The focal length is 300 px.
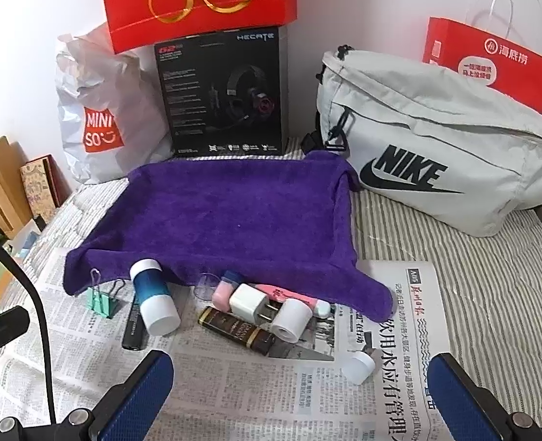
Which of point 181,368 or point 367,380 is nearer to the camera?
point 367,380

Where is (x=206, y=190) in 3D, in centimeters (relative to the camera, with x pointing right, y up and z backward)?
(-10.0, 4.8, -45.6)

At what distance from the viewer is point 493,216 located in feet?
1.03

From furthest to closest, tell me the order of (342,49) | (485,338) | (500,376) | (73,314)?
1. (342,49)
2. (73,314)
3. (485,338)
4. (500,376)

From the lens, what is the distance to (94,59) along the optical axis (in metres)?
0.36

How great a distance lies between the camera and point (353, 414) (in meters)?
0.19

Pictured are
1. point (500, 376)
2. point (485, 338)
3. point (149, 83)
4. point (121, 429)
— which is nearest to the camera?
point (121, 429)

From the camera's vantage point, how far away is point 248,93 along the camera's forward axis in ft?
1.52

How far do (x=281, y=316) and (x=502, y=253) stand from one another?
0.32 meters

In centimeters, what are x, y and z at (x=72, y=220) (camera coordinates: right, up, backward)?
(-36.2, 1.5, -45.9)

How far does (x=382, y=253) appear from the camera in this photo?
33.5 centimetres

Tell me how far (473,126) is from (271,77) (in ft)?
1.00

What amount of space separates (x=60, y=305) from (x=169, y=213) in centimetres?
20.5

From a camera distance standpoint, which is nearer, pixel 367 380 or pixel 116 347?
pixel 367 380

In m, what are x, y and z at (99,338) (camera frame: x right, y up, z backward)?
(-0.196, -0.122, -0.275)

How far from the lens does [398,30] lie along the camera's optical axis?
0.42 meters

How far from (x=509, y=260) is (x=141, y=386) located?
43.6cm

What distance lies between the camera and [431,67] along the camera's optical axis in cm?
33.5

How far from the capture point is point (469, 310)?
0.26 m

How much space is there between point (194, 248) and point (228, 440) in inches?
9.01

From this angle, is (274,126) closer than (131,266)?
No

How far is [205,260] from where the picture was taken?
299 mm

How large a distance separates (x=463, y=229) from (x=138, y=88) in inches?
21.97
